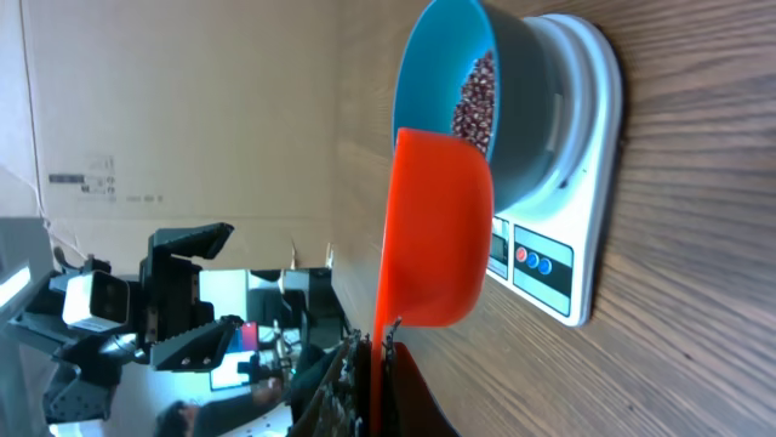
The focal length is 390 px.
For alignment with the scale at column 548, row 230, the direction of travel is right.
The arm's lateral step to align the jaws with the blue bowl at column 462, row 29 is six centimetres right.
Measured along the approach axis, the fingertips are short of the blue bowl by twenty-seven centimetres.
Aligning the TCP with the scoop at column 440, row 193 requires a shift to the right.
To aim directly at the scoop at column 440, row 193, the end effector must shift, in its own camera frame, up.
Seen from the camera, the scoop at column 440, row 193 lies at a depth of ten centimetres.
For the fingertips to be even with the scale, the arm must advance nineteen centimetres.
